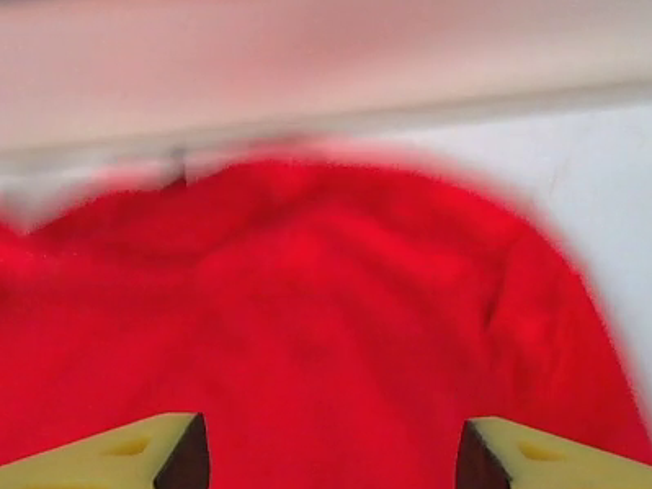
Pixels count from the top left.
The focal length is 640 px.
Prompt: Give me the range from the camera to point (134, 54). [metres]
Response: Roughly 0.274 m from the viewpoint.

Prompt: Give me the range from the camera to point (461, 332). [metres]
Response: Roughly 0.292 m from the viewpoint.

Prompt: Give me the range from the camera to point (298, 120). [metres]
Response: Roughly 0.336 m from the viewpoint.

